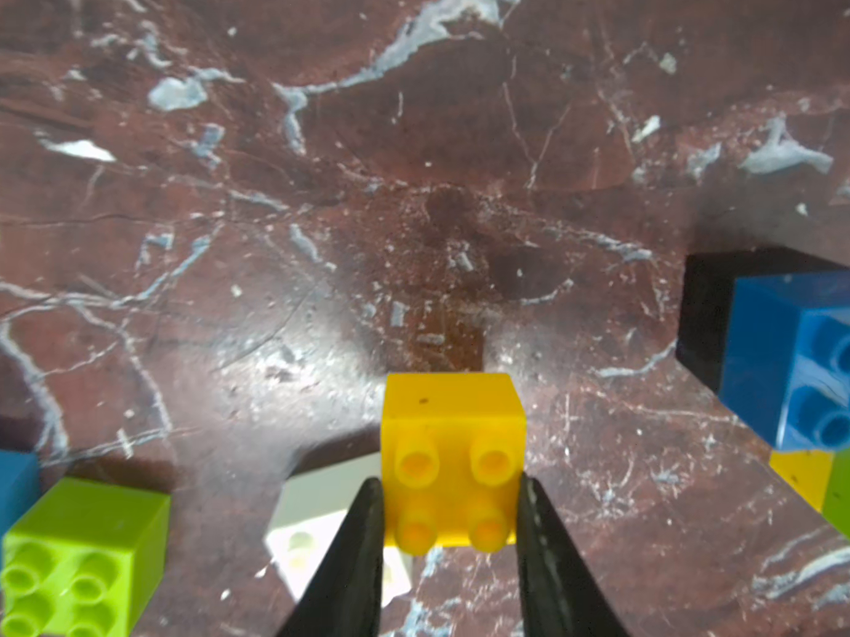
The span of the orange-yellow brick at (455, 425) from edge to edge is 30 millimetres.
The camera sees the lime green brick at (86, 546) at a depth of 111 millimetres.
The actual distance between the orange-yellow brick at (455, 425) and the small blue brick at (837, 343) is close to 77 millimetres.
